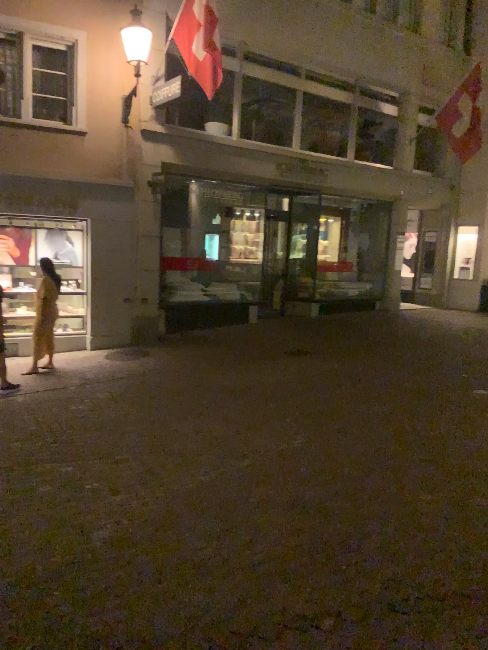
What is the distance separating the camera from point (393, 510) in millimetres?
3273

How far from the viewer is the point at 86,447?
4.61 m

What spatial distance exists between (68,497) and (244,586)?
1.59 m

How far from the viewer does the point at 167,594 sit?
8.39 ft

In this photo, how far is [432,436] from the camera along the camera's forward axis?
4500mm

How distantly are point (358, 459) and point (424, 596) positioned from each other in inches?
65.6

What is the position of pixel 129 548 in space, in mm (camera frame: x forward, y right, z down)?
(2973, -622, 1267)

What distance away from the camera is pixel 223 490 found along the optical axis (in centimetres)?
366

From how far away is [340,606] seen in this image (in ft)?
7.89

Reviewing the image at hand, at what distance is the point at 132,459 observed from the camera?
169 inches

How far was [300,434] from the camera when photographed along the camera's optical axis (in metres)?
4.75

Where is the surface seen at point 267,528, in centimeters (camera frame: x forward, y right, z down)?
(312, 14, 121)

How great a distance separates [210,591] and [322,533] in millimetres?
770

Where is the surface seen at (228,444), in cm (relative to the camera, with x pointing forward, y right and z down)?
(456, -12, 107)

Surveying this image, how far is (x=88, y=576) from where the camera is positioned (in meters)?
2.73
